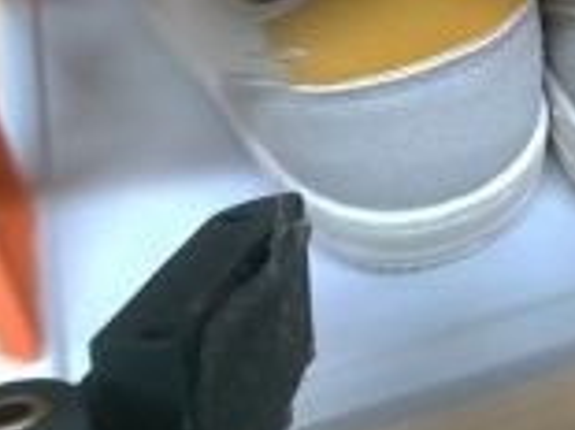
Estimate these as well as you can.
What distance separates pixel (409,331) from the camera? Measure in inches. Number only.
6.3
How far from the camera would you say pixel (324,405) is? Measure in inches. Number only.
6.1
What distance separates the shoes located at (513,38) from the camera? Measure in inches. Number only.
5.2
